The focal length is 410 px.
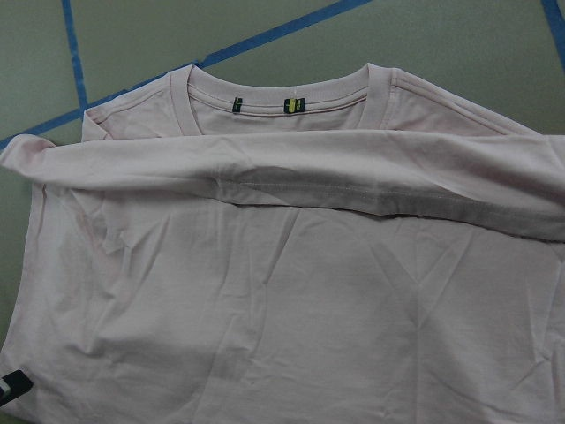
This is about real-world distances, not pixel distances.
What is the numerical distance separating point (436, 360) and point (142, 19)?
0.38 meters

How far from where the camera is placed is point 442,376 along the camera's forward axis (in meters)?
0.28

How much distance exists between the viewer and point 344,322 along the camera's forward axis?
0.30 metres

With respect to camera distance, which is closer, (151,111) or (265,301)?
(265,301)

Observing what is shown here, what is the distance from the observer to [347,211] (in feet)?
1.02

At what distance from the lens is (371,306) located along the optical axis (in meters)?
0.30

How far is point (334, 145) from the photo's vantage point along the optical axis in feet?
1.02

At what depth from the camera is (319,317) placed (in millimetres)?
311

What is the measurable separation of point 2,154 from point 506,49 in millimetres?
462

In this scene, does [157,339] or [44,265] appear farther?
[44,265]

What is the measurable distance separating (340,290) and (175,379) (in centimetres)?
16.0

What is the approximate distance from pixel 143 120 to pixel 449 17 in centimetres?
26.5

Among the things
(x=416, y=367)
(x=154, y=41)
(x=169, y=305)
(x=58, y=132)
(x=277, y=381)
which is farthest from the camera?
(x=58, y=132)

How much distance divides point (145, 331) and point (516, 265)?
29.5cm

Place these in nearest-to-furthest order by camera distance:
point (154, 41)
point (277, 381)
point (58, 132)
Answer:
point (277, 381) → point (154, 41) → point (58, 132)

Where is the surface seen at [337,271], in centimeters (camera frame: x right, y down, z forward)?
(4.1, 4.6, 30.9)

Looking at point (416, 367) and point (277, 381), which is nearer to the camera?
point (416, 367)

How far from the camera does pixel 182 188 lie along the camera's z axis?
0.35 metres

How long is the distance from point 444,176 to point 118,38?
0.32 meters

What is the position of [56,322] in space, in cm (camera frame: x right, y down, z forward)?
(-21.1, 10.4, 37.9)

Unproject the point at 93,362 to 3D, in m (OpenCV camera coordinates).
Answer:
(-0.170, 0.136, 0.364)

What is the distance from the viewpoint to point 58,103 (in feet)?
1.32

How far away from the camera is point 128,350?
1.165 ft
